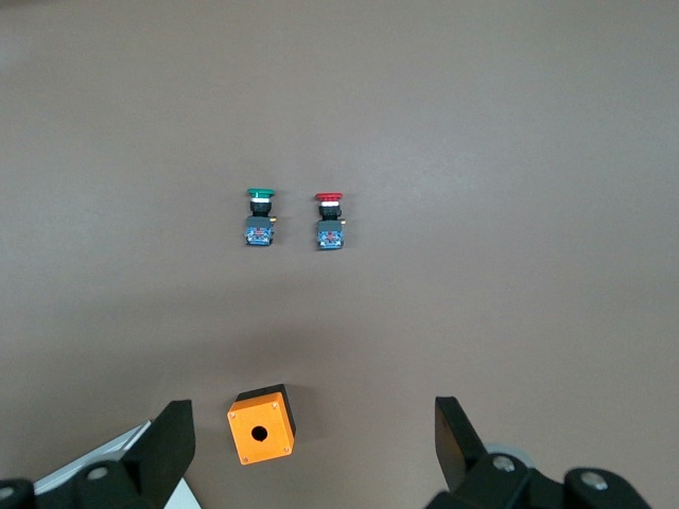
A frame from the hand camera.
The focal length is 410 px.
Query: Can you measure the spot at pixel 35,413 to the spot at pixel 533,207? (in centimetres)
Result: 80.3 cm.
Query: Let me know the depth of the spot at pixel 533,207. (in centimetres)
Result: 58.9 cm.
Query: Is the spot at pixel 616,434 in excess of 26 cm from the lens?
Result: Yep.
